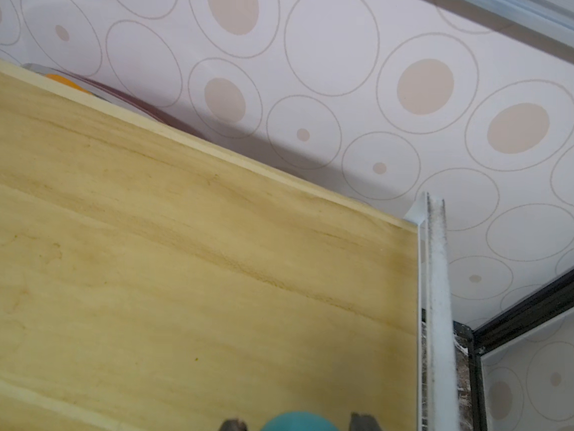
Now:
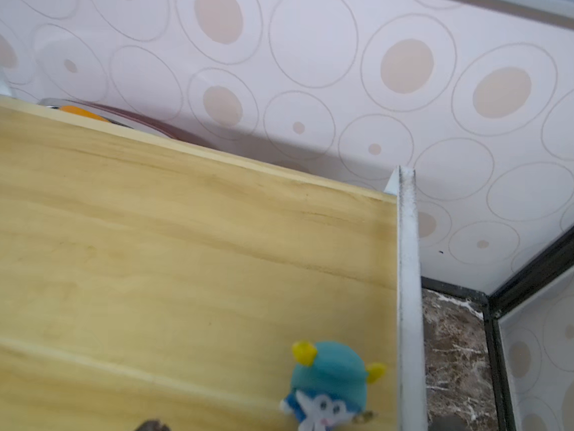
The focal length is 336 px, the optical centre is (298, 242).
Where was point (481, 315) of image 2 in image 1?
[466, 350]
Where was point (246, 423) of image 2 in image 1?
out of view
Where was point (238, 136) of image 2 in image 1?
[237, 135]
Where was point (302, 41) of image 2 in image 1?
[319, 44]
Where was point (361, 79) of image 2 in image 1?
[376, 93]
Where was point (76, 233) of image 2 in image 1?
[40, 224]
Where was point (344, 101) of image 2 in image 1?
[354, 113]
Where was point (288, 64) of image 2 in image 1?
[301, 66]
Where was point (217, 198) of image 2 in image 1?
[217, 203]
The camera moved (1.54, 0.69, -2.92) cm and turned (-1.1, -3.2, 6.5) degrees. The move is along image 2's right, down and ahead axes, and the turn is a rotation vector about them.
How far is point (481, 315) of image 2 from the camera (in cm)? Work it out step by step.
Same point in image 1: (466, 350)
Lens distortion: small, but non-square pixels can throw off triangulation
Depth by eye ≈ 59.5 cm
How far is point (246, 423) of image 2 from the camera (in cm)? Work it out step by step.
Same point in image 1: out of view, so can't triangulate
Depth by eye ≈ 14.3 cm
